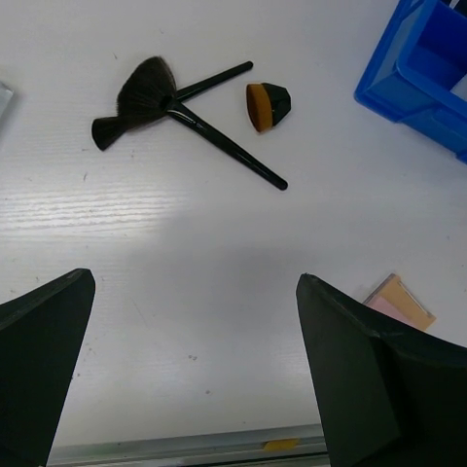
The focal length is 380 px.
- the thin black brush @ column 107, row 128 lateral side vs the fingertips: left
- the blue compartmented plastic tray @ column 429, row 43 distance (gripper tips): 40.3cm
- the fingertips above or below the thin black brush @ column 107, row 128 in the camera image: below
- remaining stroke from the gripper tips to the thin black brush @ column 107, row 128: 22.8cm
